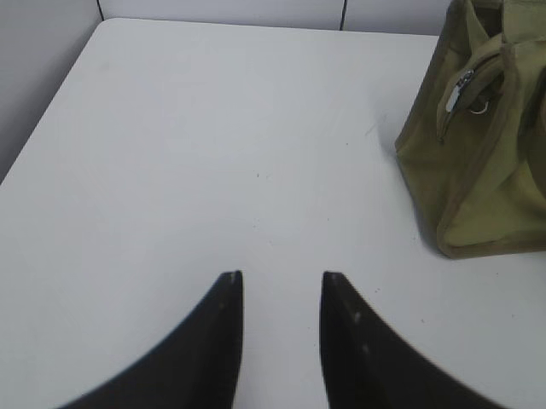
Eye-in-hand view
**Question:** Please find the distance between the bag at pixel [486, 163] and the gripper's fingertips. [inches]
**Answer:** ~11.4 inches

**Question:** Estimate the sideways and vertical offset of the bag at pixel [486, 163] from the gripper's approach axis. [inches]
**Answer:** right 6.7 inches, down 1.2 inches

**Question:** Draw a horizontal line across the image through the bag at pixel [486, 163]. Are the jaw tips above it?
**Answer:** no

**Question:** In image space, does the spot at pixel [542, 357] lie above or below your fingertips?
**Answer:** below

